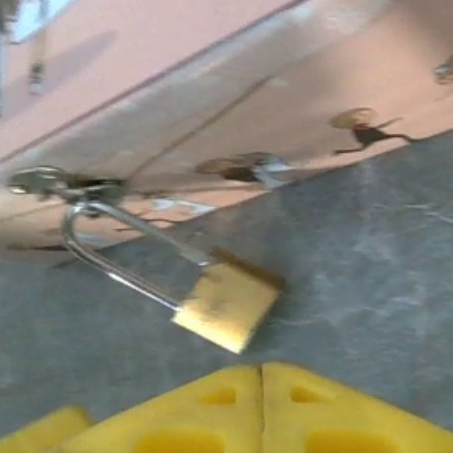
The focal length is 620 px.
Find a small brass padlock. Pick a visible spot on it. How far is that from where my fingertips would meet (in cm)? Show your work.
Where the fingertips would meet: pixel (269, 394), depth ≈ 9.3 cm
Small brass padlock: pixel (234, 294), depth ≈ 20.0 cm
Forward = object depth - fingertip depth = 20.0 - 9.3 = 10.7 cm
Right of the fingertips ≈ -1.1 cm
Down from the fingertips ≈ 0.8 cm
Straight-line distance = √(forward² + right² + down²) = √(10.7² + (-1.1)² + 0.8²) = 10.8 cm
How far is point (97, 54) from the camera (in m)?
0.162
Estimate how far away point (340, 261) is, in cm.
20.0
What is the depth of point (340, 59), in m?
0.137
